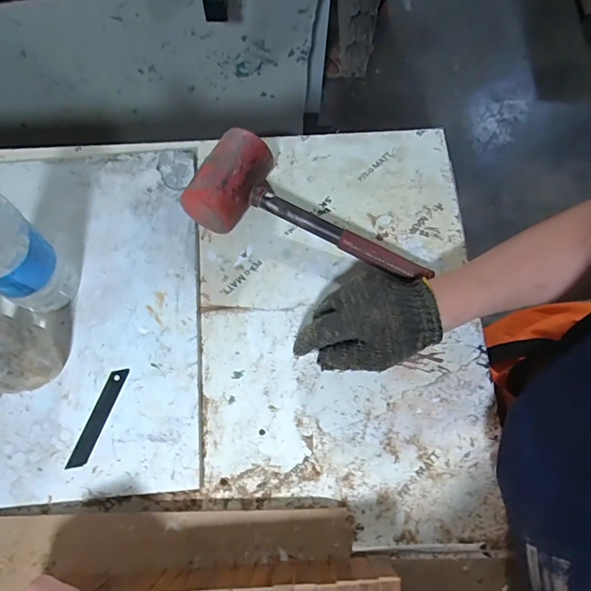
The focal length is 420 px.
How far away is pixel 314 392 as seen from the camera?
42.7cm

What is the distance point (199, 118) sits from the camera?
1.196 metres

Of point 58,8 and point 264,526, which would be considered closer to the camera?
point 264,526

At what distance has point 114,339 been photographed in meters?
0.431

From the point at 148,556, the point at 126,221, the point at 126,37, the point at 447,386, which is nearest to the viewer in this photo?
the point at 148,556

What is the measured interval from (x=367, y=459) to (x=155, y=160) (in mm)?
404

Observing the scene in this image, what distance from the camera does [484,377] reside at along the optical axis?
0.428 meters

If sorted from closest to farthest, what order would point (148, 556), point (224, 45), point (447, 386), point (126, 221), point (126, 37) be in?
point (148, 556), point (447, 386), point (126, 221), point (126, 37), point (224, 45)

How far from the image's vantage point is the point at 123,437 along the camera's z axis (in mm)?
403

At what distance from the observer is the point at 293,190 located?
1.632 feet

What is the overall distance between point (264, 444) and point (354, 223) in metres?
0.261

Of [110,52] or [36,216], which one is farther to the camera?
[110,52]

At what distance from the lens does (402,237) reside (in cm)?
47.8

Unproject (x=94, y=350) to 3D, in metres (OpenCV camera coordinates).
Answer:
(-0.205, 0.056, 0.428)

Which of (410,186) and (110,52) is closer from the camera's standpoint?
(410,186)

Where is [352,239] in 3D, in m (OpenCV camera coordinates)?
(0.061, -0.060, 0.448)

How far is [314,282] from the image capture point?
1.518 feet

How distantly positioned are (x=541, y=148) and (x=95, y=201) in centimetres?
163.3

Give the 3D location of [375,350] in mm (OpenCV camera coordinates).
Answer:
(74, 50, 385)

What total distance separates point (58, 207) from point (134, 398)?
23.5 centimetres

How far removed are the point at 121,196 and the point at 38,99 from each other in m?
0.745

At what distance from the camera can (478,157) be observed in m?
1.522

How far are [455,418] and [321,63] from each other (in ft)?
4.126
